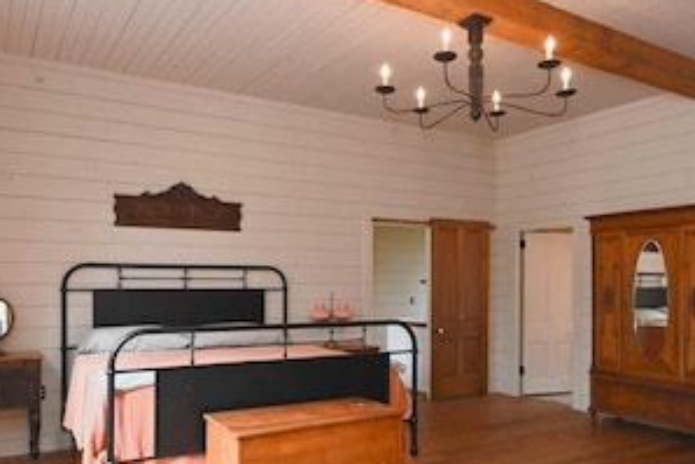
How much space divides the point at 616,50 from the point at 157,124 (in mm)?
3515

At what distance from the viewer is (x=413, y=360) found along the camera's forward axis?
3.82 m

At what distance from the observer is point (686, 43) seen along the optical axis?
4453 millimetres

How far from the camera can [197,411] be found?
3.23 metres

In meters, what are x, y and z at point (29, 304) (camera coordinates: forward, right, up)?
(4.65, -2.34, -0.55)

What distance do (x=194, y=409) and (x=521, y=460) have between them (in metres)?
2.44

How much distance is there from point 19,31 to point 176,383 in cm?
271

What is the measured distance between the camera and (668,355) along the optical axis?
4973mm

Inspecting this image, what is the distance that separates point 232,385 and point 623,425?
12.7 feet

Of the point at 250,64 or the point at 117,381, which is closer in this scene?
the point at 117,381

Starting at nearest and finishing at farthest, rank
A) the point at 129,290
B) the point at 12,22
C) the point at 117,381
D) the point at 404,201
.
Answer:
the point at 117,381 < the point at 12,22 < the point at 129,290 < the point at 404,201

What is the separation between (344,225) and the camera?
618 cm

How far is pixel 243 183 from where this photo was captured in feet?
18.5

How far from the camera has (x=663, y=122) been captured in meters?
5.60

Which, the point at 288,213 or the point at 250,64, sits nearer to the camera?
the point at 250,64

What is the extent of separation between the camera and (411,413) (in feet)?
13.1

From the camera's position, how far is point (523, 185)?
6.96m

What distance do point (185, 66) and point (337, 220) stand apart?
6.58 feet

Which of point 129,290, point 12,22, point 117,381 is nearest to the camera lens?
point 117,381

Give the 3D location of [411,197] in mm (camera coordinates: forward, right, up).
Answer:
(6648, 689, 343)

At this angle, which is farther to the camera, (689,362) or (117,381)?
(689,362)

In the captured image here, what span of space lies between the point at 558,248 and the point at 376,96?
289 centimetres

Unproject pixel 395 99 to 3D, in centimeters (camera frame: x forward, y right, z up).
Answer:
(586, 45, 119)
